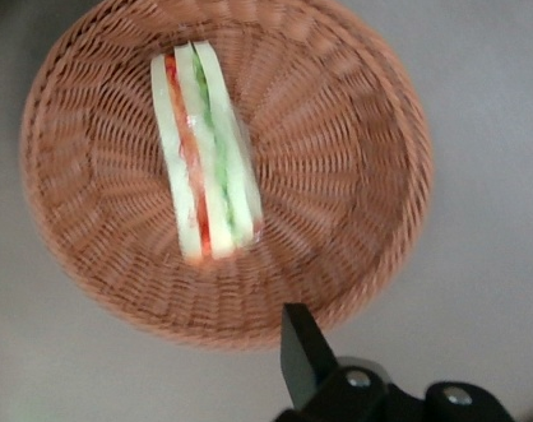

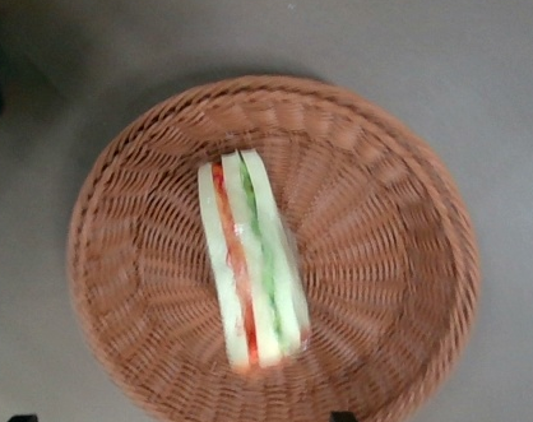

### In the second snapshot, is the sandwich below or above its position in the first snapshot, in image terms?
below

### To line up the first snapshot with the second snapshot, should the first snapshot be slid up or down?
down

